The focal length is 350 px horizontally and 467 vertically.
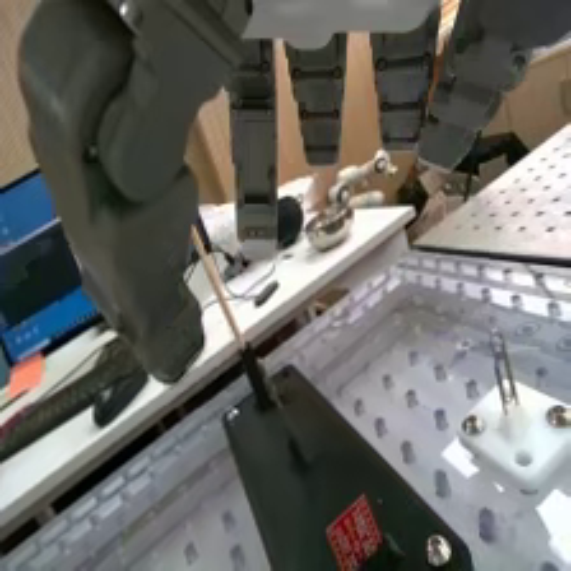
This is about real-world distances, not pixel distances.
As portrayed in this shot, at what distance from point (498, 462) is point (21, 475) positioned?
721 millimetres

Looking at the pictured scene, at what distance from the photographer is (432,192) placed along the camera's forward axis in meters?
2.495

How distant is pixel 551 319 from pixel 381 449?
0.123m

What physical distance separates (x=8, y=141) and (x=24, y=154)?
9.3 cm

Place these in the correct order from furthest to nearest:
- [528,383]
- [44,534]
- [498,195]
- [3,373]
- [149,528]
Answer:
[3,373] → [498,195] → [44,534] → [149,528] → [528,383]

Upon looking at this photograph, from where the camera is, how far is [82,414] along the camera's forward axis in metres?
0.682

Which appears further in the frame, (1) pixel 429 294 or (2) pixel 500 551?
(1) pixel 429 294

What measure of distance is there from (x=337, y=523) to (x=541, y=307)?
0.182 metres

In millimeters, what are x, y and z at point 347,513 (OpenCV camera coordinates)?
(23, 69, 139)

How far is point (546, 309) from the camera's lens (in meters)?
0.223

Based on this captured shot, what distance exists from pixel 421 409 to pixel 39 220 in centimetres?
97.6

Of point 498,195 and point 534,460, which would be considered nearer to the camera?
point 534,460

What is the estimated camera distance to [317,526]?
16.8 cm

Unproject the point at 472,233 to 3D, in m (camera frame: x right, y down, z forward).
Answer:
(0.190, -0.040, 0.359)

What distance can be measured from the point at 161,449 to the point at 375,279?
0.815ft

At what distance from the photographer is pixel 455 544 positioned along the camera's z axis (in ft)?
0.441

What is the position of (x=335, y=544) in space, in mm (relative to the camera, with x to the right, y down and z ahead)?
(18, 78, 138)

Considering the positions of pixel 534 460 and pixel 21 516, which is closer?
pixel 534 460

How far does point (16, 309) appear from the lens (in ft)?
2.820

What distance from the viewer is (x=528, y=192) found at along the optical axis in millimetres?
372

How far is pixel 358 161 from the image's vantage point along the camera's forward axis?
113.92 inches

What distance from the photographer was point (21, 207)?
0.855 m

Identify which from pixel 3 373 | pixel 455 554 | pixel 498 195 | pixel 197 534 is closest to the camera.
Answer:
pixel 455 554
